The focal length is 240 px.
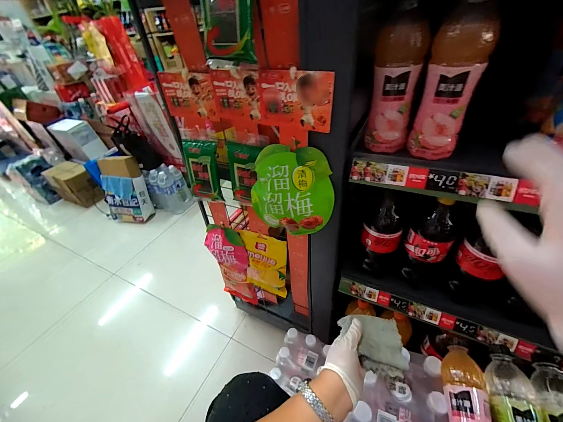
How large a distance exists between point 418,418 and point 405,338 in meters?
0.248

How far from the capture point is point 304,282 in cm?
65.8

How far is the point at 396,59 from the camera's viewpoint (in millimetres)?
319

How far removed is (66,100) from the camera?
76.10 inches

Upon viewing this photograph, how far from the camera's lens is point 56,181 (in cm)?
176.1

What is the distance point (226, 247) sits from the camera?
677 mm

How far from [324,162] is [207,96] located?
0.821 ft

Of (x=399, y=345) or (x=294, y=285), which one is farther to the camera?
(x=294, y=285)

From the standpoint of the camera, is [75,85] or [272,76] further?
[75,85]

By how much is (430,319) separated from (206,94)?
65.6 cm

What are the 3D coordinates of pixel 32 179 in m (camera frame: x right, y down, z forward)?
(-2.015, -0.255, 1.958)

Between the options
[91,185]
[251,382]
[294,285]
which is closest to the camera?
[251,382]

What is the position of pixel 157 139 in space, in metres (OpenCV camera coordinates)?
(-0.779, -0.452, 1.519)

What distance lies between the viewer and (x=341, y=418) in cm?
32.7

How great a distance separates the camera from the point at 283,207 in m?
0.446

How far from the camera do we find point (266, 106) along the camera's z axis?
39.4 cm

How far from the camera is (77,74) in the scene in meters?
1.856

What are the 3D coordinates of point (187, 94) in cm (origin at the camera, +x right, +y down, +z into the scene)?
(-17.9, -22.1, 46.0)

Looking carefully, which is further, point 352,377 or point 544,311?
point 352,377

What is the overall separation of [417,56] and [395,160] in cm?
15.6

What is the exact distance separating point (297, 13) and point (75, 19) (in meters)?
1.791

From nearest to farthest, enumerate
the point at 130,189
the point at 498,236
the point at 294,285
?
the point at 498,236 → the point at 294,285 → the point at 130,189

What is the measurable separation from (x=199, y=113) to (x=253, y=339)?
0.875 metres
